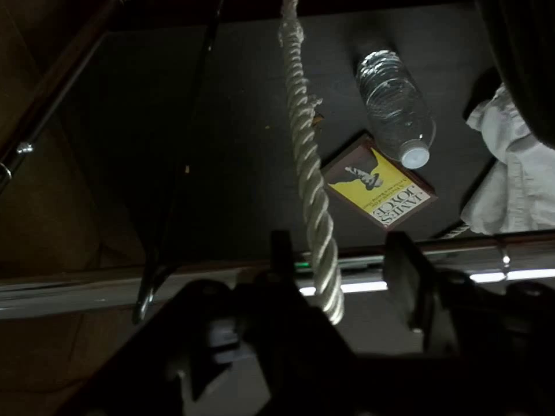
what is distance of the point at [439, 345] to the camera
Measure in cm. roughly 11.1 cm
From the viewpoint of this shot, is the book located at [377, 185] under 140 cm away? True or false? true
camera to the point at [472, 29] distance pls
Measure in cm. roughly 53.9 cm
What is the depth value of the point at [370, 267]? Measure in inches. roughly 7.8 in
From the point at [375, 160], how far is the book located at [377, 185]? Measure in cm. roughly 5.0 cm
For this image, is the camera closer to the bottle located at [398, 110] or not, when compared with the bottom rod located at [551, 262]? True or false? false
